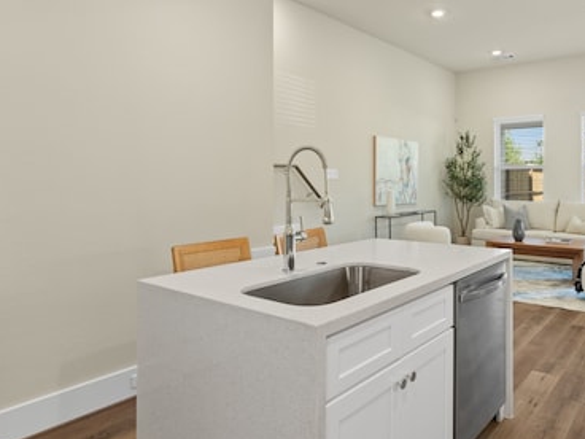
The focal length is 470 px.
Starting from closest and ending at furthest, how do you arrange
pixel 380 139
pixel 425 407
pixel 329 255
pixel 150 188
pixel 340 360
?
pixel 340 360 → pixel 425 407 → pixel 329 255 → pixel 150 188 → pixel 380 139

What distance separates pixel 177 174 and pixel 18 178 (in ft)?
2.88

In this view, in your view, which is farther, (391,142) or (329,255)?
(391,142)

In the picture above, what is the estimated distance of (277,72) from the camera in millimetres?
4754

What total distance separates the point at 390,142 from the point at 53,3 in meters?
4.43

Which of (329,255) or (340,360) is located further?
(329,255)

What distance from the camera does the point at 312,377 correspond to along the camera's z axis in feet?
4.09

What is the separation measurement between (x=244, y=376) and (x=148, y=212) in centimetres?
186

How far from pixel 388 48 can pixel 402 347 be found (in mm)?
5490

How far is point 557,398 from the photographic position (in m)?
2.50

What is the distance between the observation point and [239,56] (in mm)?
3467

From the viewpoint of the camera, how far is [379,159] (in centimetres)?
601

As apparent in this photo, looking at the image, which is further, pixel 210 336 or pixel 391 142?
pixel 391 142

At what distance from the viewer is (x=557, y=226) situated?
638 centimetres

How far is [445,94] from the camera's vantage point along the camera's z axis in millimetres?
7530

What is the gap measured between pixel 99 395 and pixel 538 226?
608 centimetres

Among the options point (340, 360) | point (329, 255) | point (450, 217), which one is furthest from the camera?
point (450, 217)

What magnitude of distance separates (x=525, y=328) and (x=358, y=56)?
3.75 m

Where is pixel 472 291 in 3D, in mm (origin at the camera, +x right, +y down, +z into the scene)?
(767, 307, 1913)

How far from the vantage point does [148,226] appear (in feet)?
10.0

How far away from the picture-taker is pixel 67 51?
2.66 meters

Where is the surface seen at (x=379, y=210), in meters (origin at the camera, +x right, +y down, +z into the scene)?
(1.17, -0.12, 6.13)

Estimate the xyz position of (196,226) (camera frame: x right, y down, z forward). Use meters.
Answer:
(-0.63, 0.04, 3.31)
